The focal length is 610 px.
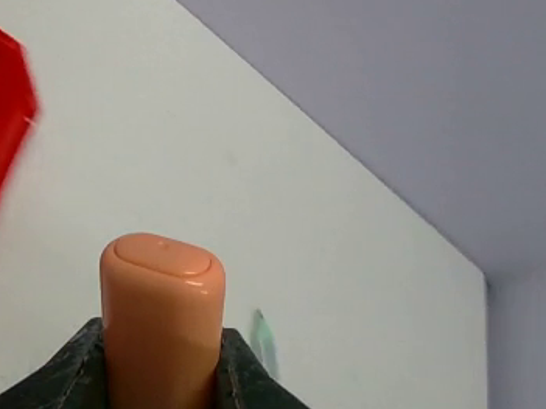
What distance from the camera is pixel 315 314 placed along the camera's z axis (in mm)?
664

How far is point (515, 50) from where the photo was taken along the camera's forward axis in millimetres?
690

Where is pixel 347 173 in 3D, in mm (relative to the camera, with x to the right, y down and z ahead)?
(93, -38, 811)

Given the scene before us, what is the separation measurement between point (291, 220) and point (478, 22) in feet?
0.89

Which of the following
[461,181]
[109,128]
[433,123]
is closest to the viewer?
[109,128]

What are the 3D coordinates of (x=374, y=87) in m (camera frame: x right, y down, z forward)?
(0.115, -0.134, 0.755)

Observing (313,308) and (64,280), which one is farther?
(313,308)

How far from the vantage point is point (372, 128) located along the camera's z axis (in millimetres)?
804

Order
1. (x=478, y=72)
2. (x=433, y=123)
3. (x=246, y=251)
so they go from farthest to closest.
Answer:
(x=433, y=123)
(x=478, y=72)
(x=246, y=251)

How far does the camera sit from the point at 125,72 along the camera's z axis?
589 millimetres

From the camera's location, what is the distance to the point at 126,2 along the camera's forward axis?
2.055ft

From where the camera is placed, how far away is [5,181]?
0.45m

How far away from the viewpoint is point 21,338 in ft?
1.37

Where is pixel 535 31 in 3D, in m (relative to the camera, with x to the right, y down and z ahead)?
(0.259, -0.170, 0.669)

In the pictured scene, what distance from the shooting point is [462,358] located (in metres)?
0.86

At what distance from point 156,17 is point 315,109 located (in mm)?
236

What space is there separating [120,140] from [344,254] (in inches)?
12.39

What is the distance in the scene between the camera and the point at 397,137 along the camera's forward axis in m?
0.81

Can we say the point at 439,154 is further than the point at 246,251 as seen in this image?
Yes

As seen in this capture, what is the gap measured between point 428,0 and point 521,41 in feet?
0.35

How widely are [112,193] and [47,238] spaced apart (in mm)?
82

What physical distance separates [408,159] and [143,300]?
76.0 centimetres

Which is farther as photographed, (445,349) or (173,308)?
(445,349)
